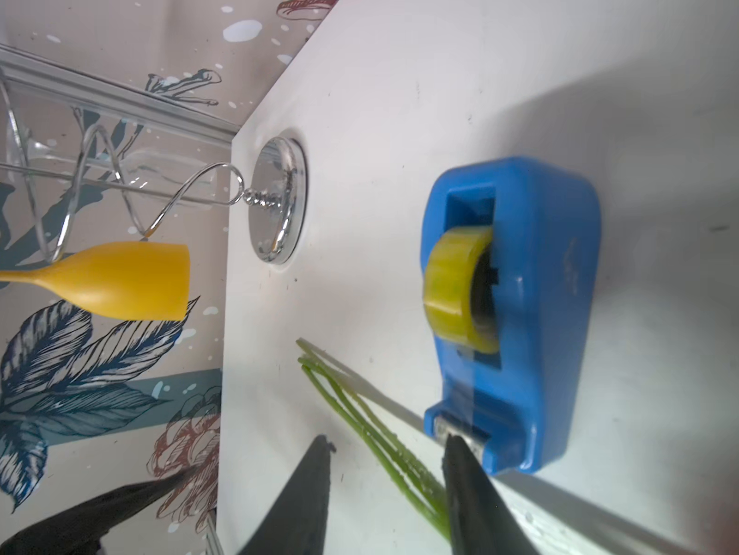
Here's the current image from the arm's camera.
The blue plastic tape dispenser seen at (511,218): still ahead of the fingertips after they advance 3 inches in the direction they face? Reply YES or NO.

NO.

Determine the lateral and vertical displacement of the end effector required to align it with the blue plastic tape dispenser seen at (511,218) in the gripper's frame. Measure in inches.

1.6 inches right, 2.2 inches up.

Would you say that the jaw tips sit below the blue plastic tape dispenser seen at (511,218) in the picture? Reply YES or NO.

YES.

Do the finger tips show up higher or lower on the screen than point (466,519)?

Higher.

